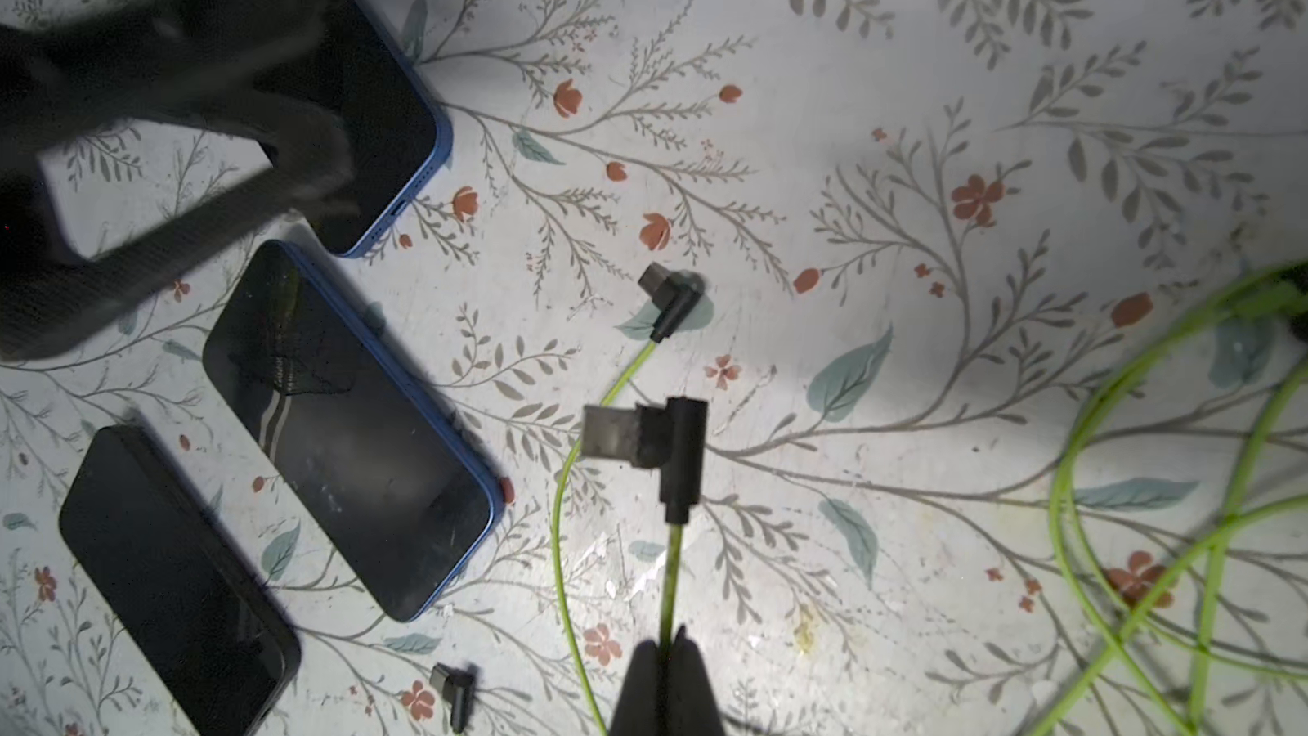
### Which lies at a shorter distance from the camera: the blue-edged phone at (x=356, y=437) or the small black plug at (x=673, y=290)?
the small black plug

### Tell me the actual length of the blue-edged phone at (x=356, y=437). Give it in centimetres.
around 14.5 cm

